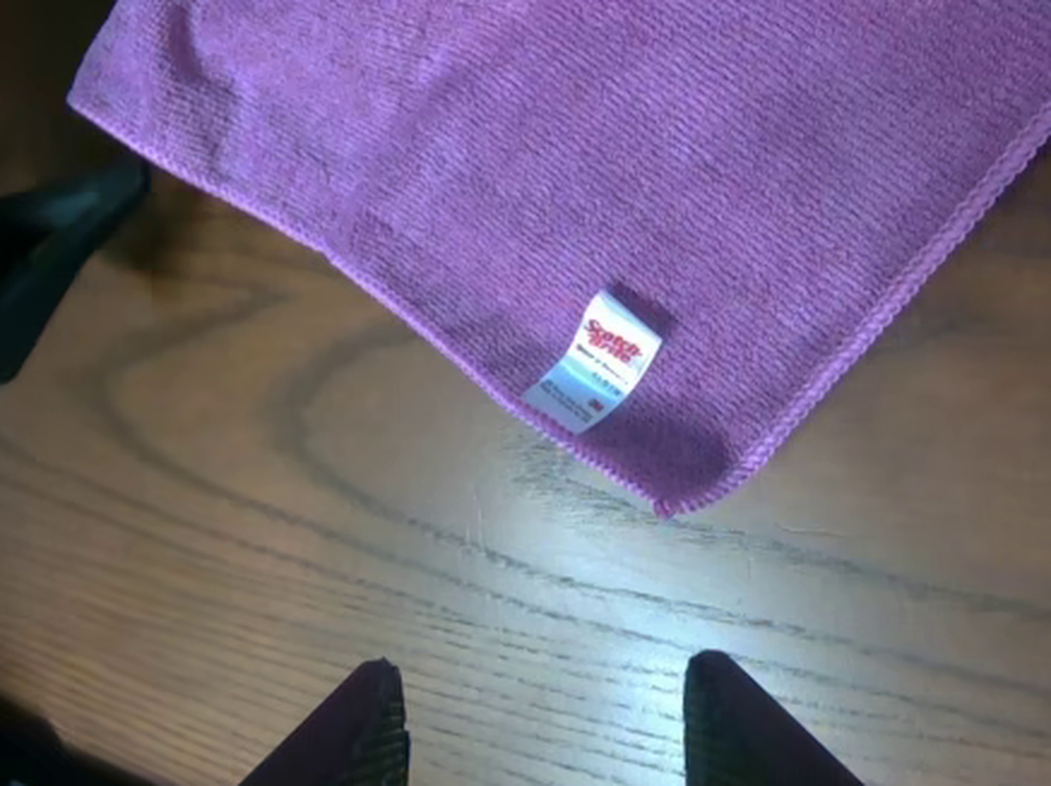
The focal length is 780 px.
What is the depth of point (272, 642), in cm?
27.6
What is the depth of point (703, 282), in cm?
19.4
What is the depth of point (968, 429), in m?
0.17
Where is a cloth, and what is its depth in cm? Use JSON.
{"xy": [720, 159], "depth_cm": 18.7}
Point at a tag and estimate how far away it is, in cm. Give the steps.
Location: (588, 385)
Opposite edges: (556, 422), (634, 315)
Size in the image = sqrt((634 - 556)^2 + (422 - 315)^2) = 132 px
Real size: about 3.4 cm
Depth = focal length * real size / size in the image = 780 * 3.4 / 132 = 20.1 cm
